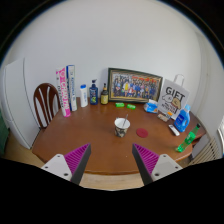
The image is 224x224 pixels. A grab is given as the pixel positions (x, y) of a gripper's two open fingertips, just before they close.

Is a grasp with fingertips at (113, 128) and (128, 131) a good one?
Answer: Yes

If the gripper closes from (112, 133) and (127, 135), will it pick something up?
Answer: No

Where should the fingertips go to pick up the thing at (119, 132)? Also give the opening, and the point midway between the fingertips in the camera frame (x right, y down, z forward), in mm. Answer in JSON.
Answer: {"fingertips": [[113, 128], [127, 132]], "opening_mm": 86, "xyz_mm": [51, 112, 512]}

